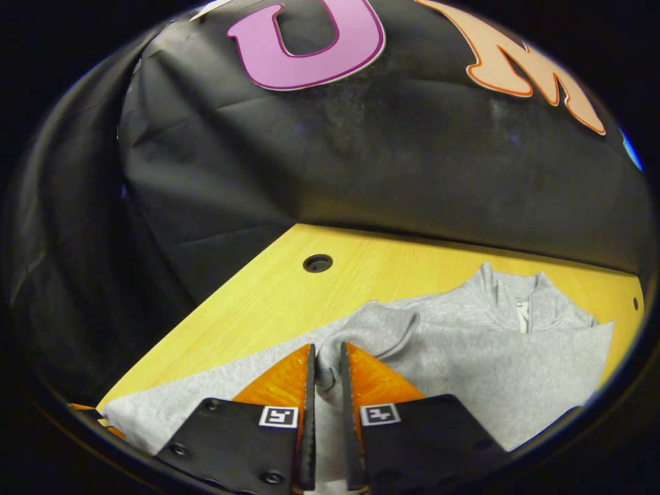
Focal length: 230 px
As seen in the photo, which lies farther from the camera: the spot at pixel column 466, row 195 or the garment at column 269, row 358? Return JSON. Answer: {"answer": "spot at pixel column 466, row 195"}
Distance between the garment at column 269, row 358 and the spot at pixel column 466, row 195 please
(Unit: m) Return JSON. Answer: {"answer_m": 0.379}
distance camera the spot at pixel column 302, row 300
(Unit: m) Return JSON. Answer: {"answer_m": 0.298}
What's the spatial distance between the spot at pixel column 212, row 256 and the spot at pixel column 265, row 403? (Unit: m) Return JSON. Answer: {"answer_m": 0.534}
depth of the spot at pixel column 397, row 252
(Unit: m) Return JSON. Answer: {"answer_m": 0.359}
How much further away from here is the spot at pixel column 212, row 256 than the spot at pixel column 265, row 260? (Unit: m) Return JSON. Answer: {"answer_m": 0.122}
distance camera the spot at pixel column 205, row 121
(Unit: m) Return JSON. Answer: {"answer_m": 0.328}
